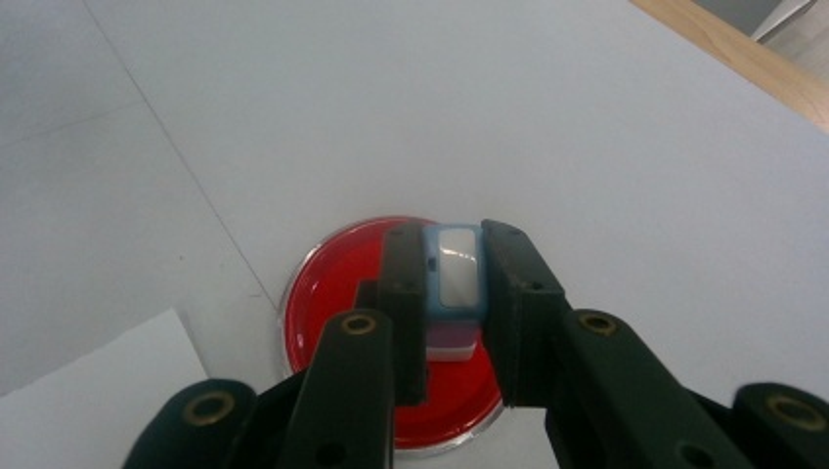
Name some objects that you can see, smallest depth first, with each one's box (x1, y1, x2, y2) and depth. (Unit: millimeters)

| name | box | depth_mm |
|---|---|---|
| white paper sheet | [0, 311, 205, 469] | 123 |
| red round plate | [284, 217, 501, 451] | 127 |

